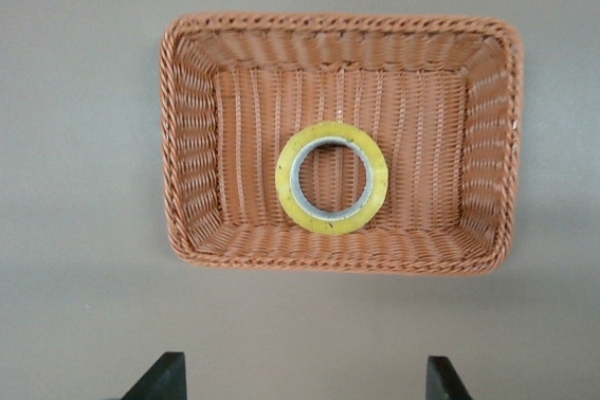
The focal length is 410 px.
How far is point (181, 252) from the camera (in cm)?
41.8
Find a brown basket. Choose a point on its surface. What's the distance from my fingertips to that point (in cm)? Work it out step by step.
Where the fingertips would meet: pixel (306, 378), depth ~ 16.4 cm
Brown basket: pixel (431, 84), depth ~ 44.2 cm
Ahead = object depth - fingertip depth = 44.2 - 16.4 = 27.8 cm
Right of the fingertips ~ 11.7 cm
Down from the fingertips ~ -21.3 cm
Straight-line distance = sqrt(ahead**2 + right**2 + down**2) = sqrt(27.8**2 + 11.7**2 + (-21.3)**2) = 36.9 cm
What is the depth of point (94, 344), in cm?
49.8
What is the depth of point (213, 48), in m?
0.415
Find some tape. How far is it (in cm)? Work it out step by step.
Location: (348, 219)
Edges: (275, 178), (387, 178)
Apparent size = 387 - 275 = 112 px
Actual size ~ 11.1 cm
Depth = focal length * actual size / apparent size = 410 * 11.1 / 112 = 40.6 cm
